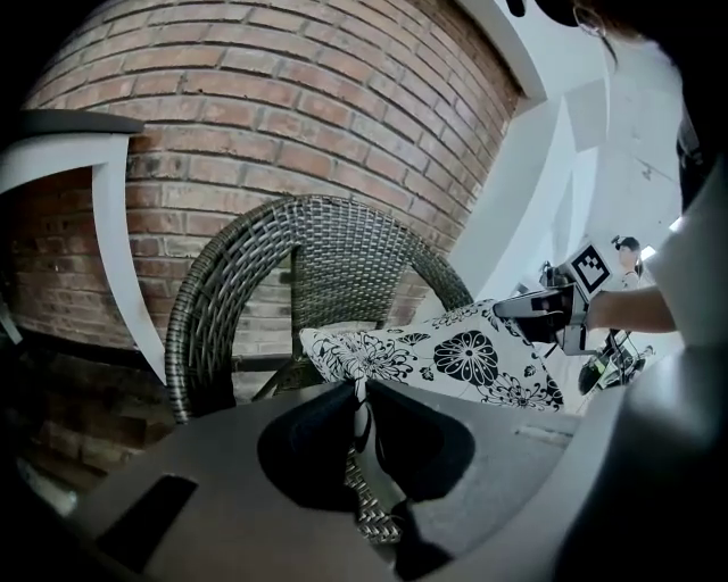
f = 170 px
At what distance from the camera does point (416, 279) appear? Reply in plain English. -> Around 0.688 metres.
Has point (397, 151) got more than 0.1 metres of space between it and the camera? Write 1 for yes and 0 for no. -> 1
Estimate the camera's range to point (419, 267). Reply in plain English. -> About 0.424 metres from the camera.
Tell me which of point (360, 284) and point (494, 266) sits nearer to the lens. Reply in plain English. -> Point (360, 284) sits closer.
